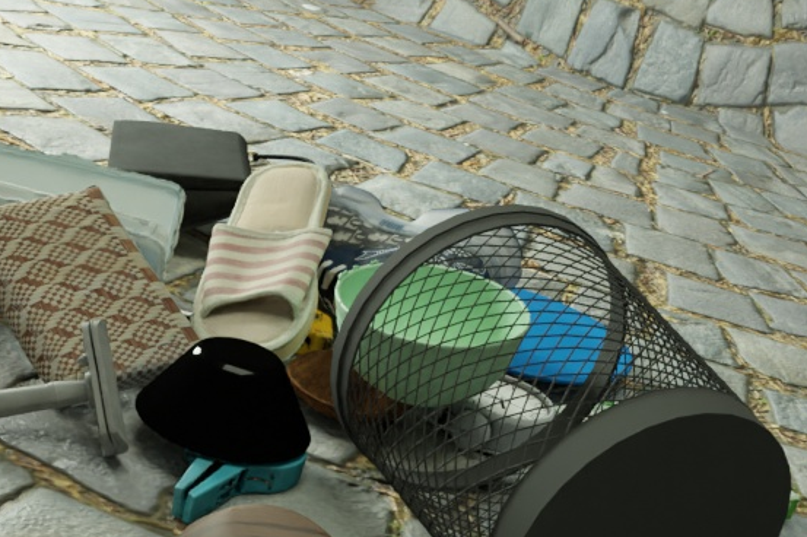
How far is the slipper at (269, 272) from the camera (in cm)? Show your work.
Edges: (293, 161), (248, 341)
True span across the line of sight ≈ 15.6 cm
Apparent span = √((293 - 248)² + (341 - 161)²) = 186 px
Focal length ≈ 1340 px
Depth = focal length · true span / apparent span = 1340 · 15.6 / 186 = 112.4 cm
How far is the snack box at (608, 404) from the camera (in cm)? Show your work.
Edges: (603, 401), (799, 508)
True span across the line of sight ≈ 18.1 cm
Apparent span = √((799 - 603)² + (508 - 401)²) = 223 px
Depth = focal length · true span / apparent span = 1340 · 18.1 / 223 = 108.8 cm
